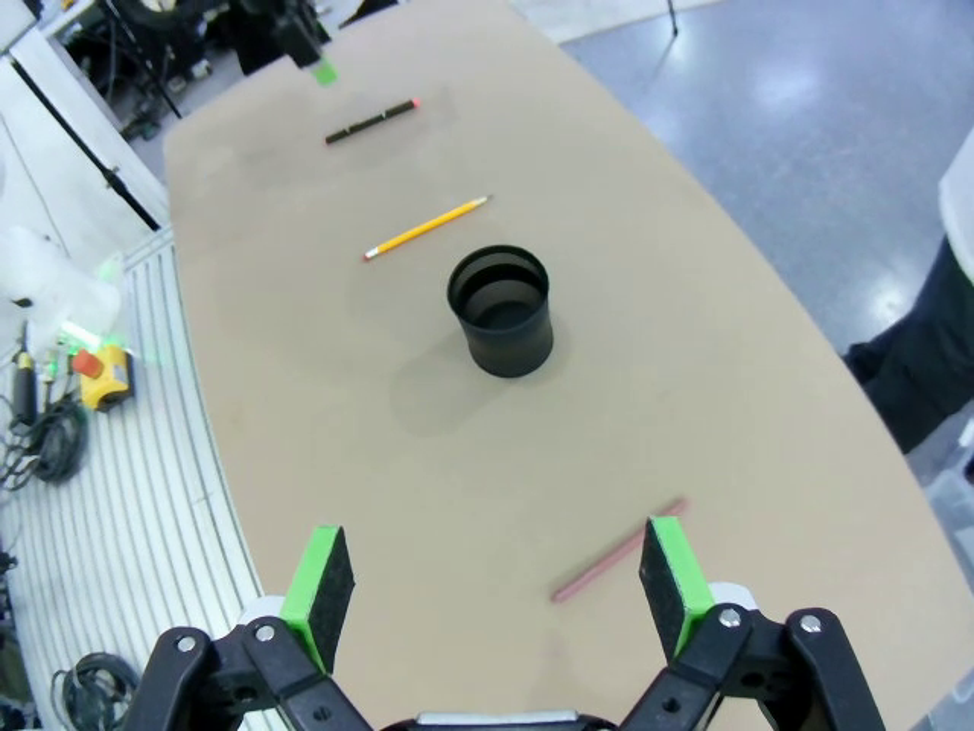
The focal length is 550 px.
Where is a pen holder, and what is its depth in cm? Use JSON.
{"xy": [498, 285], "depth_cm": 49.3}
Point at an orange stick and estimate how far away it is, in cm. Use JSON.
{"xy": [569, 590], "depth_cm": 43.2}
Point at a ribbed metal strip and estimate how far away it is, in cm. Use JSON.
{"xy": [130, 552], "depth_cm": 65.2}
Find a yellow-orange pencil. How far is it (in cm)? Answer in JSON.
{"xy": [458, 212], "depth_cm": 59.4}
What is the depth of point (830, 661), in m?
0.07
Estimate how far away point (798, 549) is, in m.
0.42
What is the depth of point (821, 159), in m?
1.69
